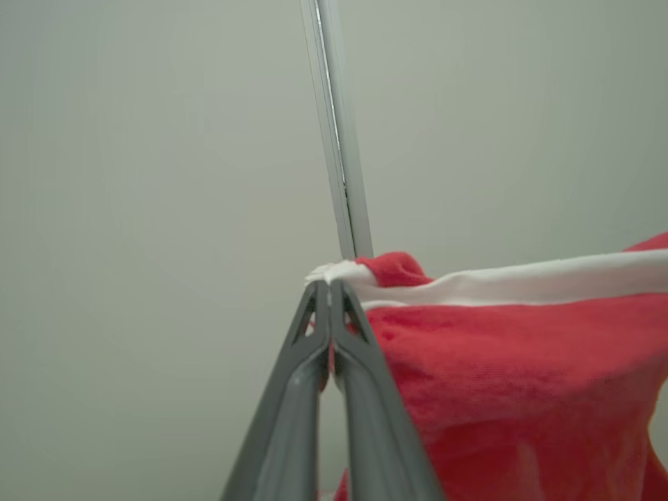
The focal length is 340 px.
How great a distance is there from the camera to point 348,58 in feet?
2.25

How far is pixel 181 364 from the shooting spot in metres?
0.65

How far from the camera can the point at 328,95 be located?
681 millimetres

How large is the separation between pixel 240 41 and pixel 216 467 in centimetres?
83.6

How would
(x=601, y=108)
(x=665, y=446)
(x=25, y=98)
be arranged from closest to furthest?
(x=665, y=446), (x=25, y=98), (x=601, y=108)

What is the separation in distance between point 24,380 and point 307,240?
1.844 ft

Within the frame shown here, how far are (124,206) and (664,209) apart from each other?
4.520 feet

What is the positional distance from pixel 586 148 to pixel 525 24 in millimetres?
340

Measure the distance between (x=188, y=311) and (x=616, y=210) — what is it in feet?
3.62

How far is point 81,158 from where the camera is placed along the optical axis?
0.58 meters

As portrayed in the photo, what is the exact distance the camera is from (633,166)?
3.004 ft

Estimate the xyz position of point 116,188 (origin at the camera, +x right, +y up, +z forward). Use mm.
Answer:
(-377, 107, 596)

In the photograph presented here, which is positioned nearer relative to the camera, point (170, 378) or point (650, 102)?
point (170, 378)

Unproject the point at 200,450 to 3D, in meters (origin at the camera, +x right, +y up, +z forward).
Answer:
(-0.273, -0.407, 0.673)

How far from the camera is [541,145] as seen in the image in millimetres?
829

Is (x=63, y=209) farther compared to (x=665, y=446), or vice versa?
(x=63, y=209)

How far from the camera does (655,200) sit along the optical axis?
0.95m

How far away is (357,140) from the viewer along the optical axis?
707mm

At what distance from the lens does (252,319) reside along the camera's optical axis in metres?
0.68

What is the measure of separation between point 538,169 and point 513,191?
9.2 centimetres

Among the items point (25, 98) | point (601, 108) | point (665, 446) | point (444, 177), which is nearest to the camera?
point (665, 446)

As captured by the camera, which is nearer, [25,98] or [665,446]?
[665,446]

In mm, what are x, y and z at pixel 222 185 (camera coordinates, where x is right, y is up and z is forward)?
(-208, 120, 643)
